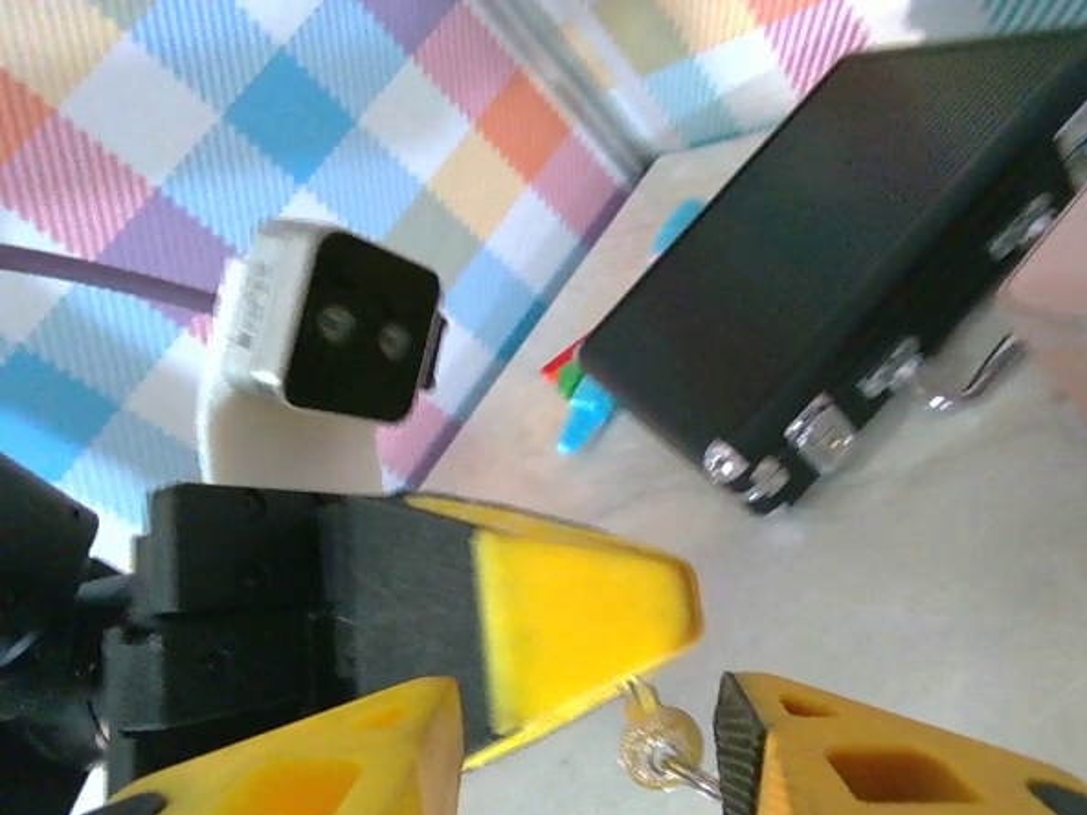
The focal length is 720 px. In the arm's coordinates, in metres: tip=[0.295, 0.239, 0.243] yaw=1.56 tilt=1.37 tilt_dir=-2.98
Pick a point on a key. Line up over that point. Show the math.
Key: pixel (663, 744)
Spot straight below the gripper: below the picture
Error right in the picture ≈ -0.013 m
Error up in the picture ≈ 0.015 m
Picture right, in the arm's axes = (cos(yaw), sin(yaw)) = (cos(1.56), sin(1.56)) = (0.011, 1.000)
Picture up, in the arm's axes = (-sin(yaw), cos(yaw)) = (-1.000, 0.011)
Move = error right × picture right + error up × picture up = -0.013 × (0.011, 1.000) + 0.015 × (-1.000, 0.011) = (-0.015, -0.013) m
Target = tip + move = (0.295, 0.239) + (-0.015, -0.013) = (0.280, 0.226) m
Length of the move = √((-0.015)² + (-0.013)²) = 0.01985 m
Lined up to begin with (within 0.02 m)? 0.01985 < 0.02, so yes
